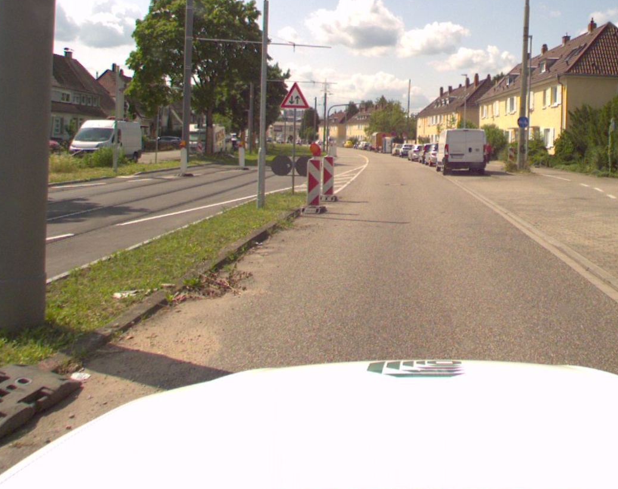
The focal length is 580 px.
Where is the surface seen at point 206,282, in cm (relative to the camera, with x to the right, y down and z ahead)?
(-106, 37, 674)

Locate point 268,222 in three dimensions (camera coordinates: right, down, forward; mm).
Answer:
(-661, -412, 10727)

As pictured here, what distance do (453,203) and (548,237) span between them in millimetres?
5966

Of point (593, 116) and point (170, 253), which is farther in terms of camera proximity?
point (593, 116)

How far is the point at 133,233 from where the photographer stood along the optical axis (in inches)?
425

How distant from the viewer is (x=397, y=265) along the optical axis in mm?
7285

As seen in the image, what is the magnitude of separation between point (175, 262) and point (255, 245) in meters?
1.80

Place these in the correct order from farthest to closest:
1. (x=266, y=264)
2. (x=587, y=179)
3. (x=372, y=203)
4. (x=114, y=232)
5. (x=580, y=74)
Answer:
1. (x=580, y=74)
2. (x=587, y=179)
3. (x=372, y=203)
4. (x=114, y=232)
5. (x=266, y=264)

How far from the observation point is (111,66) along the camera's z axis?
76.9 meters

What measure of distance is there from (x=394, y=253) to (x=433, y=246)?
67 cm

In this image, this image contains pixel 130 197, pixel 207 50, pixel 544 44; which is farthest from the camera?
pixel 544 44

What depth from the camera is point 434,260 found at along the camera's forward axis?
7488 millimetres

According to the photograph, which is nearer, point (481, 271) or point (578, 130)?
point (481, 271)

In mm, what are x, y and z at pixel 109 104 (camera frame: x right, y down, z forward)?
(-21768, -15719, 67632)

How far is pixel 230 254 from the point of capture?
791 cm

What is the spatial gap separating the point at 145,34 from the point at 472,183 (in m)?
28.8

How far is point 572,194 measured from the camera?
16.6 meters

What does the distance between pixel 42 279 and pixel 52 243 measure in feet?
17.0

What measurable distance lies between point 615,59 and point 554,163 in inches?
399

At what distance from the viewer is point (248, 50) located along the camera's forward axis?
42.5m

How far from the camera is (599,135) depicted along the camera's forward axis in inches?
1154

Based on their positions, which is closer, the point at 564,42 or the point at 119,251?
the point at 119,251

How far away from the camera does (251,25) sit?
139 feet
